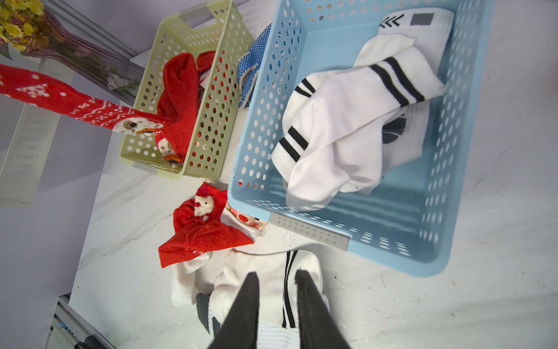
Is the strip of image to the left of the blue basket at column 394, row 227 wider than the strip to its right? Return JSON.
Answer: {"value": "yes"}
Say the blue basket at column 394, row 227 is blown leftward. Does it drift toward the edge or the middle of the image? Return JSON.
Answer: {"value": "the middle"}
